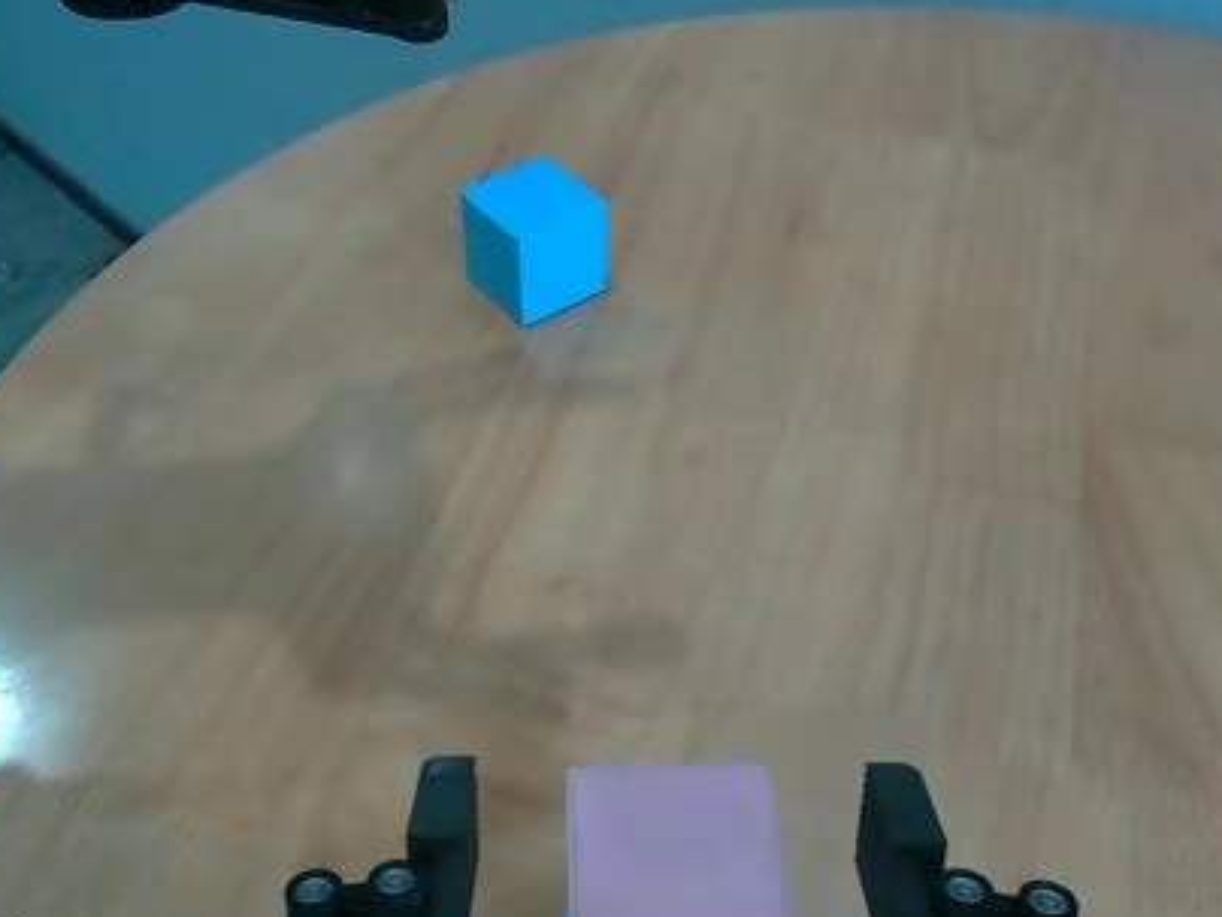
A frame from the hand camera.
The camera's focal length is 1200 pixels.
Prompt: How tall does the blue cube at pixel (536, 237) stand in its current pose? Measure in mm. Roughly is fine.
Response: 31 mm

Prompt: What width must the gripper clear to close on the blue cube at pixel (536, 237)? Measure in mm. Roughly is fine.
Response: 44 mm

